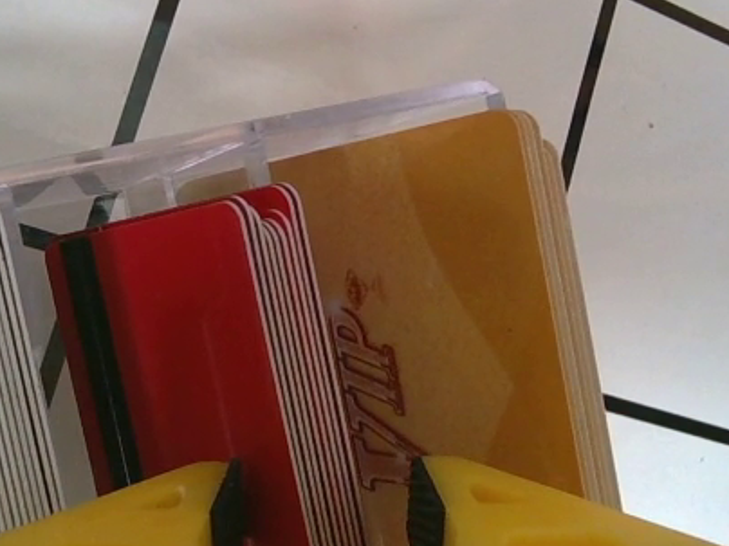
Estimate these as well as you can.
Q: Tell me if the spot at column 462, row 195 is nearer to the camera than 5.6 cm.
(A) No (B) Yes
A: A
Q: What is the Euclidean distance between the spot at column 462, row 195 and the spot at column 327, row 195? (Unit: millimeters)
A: 18 mm
